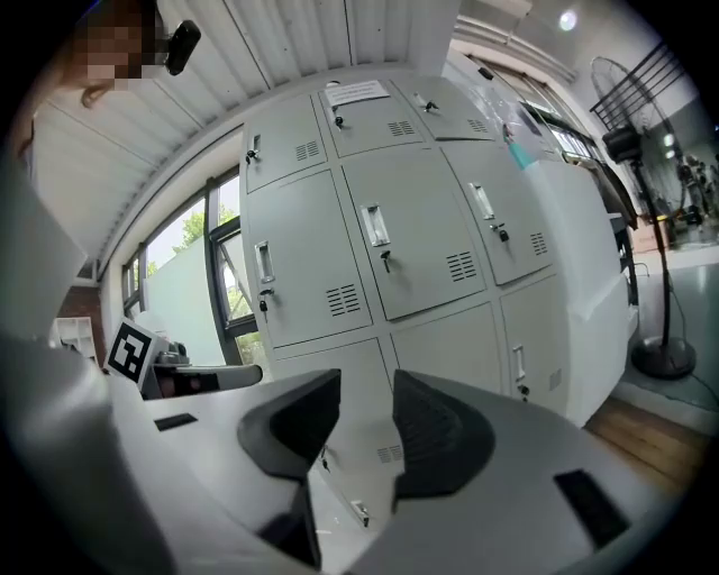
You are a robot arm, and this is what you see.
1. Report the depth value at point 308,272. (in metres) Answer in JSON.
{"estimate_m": 0.389}
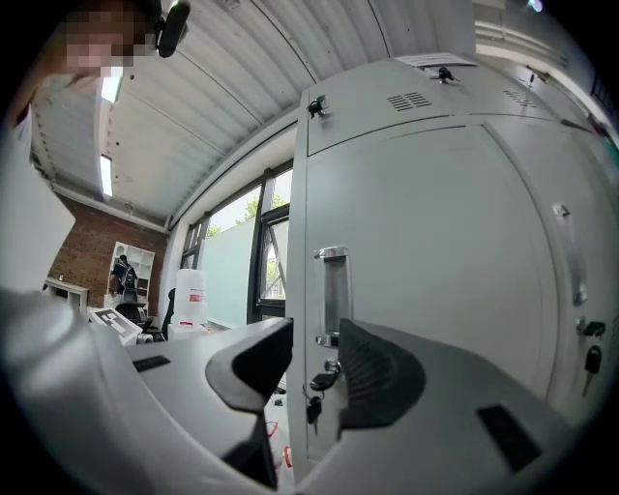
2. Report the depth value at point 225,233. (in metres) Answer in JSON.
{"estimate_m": 1.850}
